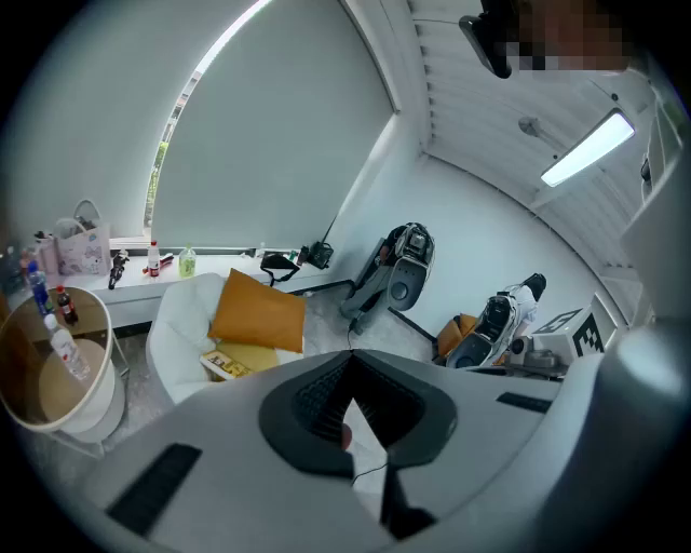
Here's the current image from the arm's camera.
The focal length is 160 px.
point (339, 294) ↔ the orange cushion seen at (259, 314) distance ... 5.4 feet.
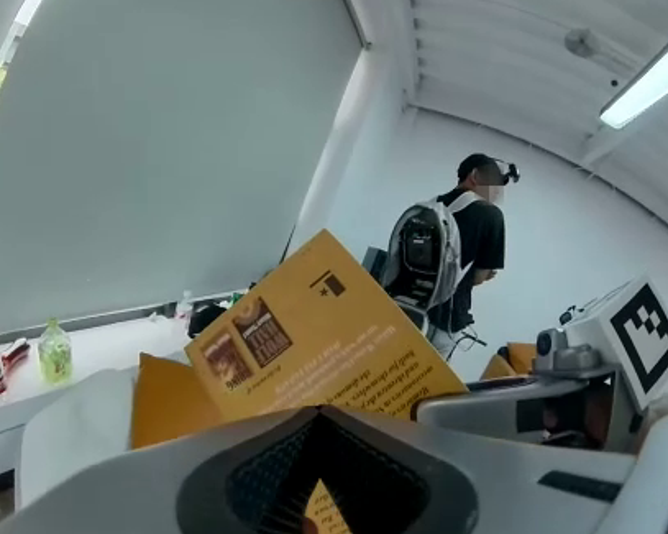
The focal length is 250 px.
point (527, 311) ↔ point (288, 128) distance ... 8.9 feet.
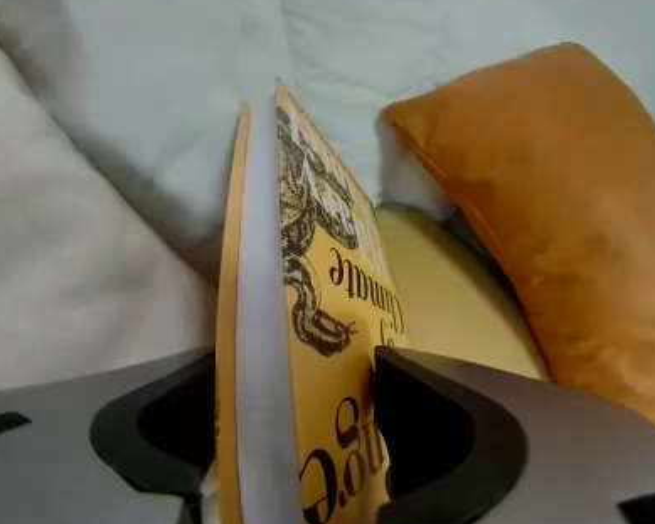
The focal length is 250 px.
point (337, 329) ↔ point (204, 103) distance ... 0.5 feet.
